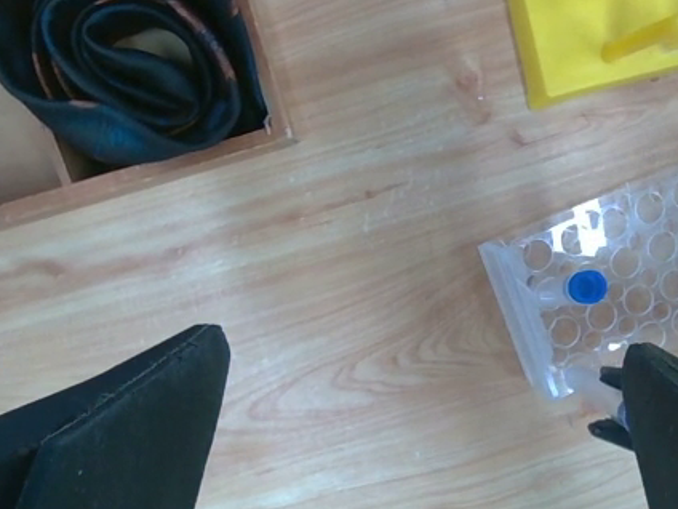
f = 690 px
Question: In a mirrored copy of the camera image, which side of the dark strap @ <109, 24> would the blue cap @ <589, 285> appear on: left or right?
Answer: left

Question: Should a planner that only sees the left half of the picture be able to grasp the blue cap @ <589, 285>?
Answer: no

Question: In the camera image, with column numbers increasing leftward, does the dark strap @ <109, 24> have a larger or smaller column number than the gripper?
Answer: larger

